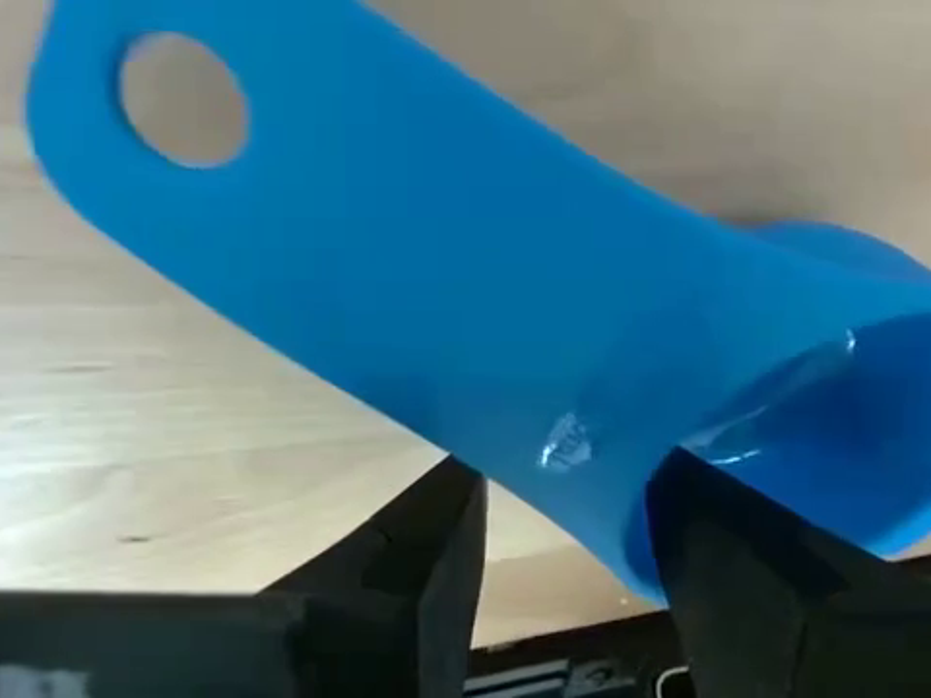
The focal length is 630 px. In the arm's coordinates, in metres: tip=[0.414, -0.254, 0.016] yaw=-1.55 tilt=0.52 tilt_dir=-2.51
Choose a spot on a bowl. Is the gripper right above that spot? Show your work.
Bowl: pixel (588, 485)
Spot straight below the gripper: (563, 464)
Error right in the picture ≈ -0.006 m, after correcting for the viewing angle (in raw pixels, the point is right of the landing spot)
Error up in the picture ≈ 0.021 m, after correcting for the viewing angle (in raw pixels, the point is below the landing spot)
Picture right, in the arm's axes = (cos(yaw), sin(yaw)) = (cos(-1.55), sin(-1.55)) = (0.021, -1.000)
Picture up, in the arm's axes = (-sin(yaw), cos(yaw)) = (1.000, 0.021)
Move = error right × picture right + error up × picture up = -0.006 × (0.021, -1.000) + 0.021 × (1.000, 0.021) = (0.021, 0.006) m
Goal = tip + move = (0.414, -0.254) + (0.021, 0.006) = (0.435, -0.248) m
Length of the move = √(0.021² + 0.006²) = 0.022 m
Lined up (within 0.02 m)? 0.022 ≥ 0.02, so no
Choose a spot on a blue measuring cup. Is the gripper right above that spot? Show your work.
Blue measuring cup: pixel (520, 291)
Spot straight below the gripper: (563, 464)
Error right in the picture ≈ -0.013 m
Error up in the picture ≈ 0.050 m
Picture right, in the arm's axes = (cos(yaw), sin(yaw)) = (cos(-1.55), sin(-1.55)) = (0.021, -1.000)
Picture up, in the arm's axes = (-sin(yaw), cos(yaw)) = (1.000, 0.021)
Move = error right × picture right + error up × picture up = -0.013 × (0.021, -1.000) + 0.050 × (1.000, 0.021) = (0.050, 0.014) m
Goal = tip + move = (0.414, -0.254) + (0.050, 0.014) = (0.464, -0.240) m
Length of the move = √(0.050² + 0.014²) = 0.052 m
Lined up (within 0.02 m)? 0.052 ≥ 0.02, so no
